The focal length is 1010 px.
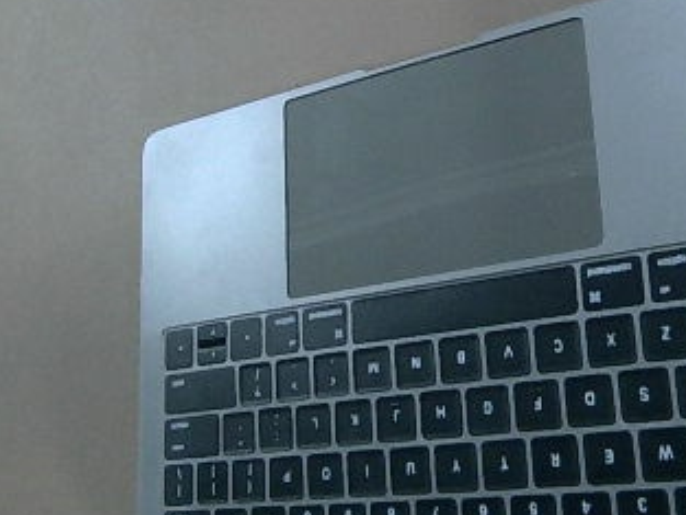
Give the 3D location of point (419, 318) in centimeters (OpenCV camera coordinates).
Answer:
(2.8, 2.3, 37.4)

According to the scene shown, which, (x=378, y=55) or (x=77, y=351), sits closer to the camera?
(x=378, y=55)

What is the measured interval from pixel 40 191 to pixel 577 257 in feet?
0.990

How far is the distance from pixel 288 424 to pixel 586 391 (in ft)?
0.412

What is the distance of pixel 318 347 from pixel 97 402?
13.6cm

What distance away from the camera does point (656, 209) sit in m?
0.327

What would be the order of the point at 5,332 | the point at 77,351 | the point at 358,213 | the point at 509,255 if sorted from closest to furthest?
the point at 509,255
the point at 358,213
the point at 77,351
the point at 5,332

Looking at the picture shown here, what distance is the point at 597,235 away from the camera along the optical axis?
33.8 centimetres

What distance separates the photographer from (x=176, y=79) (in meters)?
0.485

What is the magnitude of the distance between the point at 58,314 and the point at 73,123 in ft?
0.315

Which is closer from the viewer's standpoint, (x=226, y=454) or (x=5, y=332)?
(x=226, y=454)

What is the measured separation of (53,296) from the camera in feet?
1.680

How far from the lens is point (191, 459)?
0.433m

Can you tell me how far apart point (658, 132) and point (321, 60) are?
16.1 cm

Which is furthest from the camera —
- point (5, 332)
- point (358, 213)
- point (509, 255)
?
point (5, 332)

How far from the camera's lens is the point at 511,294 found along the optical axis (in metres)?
0.353

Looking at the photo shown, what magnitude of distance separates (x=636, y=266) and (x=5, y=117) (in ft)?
1.204

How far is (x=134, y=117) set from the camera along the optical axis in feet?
1.632

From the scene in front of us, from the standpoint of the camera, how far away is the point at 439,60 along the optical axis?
38.8 centimetres

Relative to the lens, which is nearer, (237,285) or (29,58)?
(237,285)

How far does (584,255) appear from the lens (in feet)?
1.114

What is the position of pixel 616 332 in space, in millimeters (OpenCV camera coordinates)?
(90, 25, 329)

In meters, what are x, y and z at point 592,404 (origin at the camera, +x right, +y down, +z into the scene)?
(0.082, 0.048, 0.330)
